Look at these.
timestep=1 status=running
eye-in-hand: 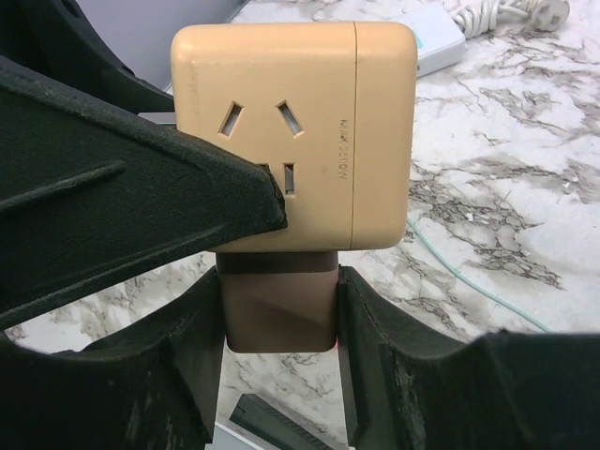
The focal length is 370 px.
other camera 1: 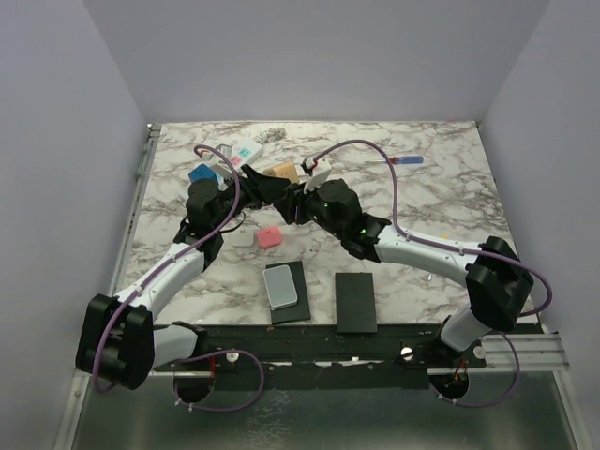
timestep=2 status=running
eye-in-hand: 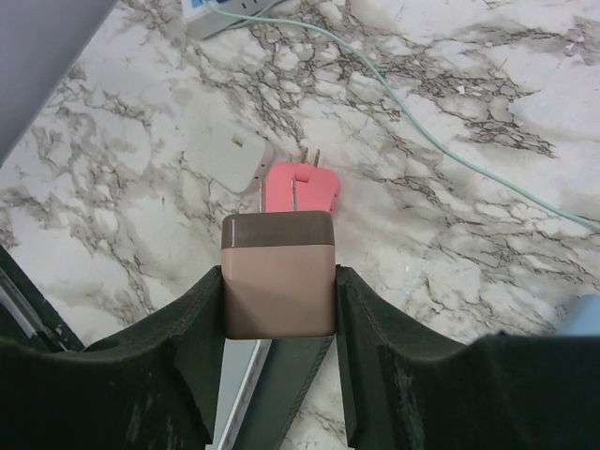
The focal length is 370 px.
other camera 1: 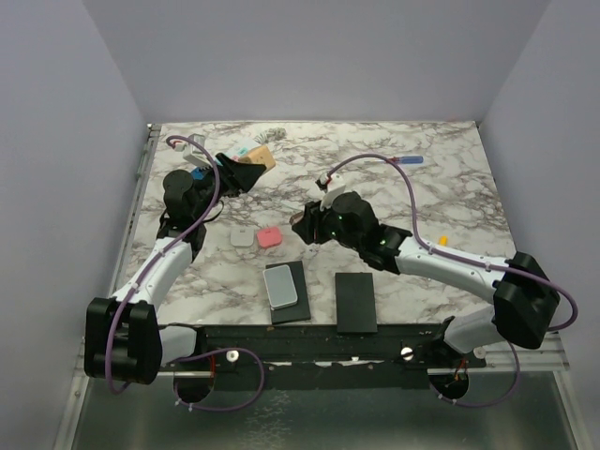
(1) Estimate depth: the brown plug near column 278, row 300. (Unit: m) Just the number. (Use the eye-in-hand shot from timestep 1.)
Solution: 0.121
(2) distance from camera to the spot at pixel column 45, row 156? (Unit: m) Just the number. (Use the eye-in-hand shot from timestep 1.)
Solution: 0.076
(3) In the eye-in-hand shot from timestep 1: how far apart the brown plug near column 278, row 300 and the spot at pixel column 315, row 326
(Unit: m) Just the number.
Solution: 0.016
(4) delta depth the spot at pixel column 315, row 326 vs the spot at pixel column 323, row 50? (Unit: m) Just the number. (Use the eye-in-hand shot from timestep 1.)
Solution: 0.040
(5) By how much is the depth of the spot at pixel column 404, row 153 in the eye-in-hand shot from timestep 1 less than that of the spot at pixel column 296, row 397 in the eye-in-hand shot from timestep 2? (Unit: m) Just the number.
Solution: 0.179
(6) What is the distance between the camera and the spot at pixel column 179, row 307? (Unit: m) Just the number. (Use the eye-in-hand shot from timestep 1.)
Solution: 0.100
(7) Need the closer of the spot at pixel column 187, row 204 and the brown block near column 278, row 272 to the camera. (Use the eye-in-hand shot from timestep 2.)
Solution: brown block near column 278, row 272
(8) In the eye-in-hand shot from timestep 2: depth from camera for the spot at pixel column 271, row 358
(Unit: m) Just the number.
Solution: 0.282
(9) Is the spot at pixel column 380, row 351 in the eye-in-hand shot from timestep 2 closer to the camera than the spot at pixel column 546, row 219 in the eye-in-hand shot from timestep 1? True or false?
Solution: True
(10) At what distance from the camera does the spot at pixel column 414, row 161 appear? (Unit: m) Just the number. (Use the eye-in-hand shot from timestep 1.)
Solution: 0.378
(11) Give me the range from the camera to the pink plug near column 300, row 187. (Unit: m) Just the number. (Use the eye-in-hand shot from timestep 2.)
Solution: 0.319
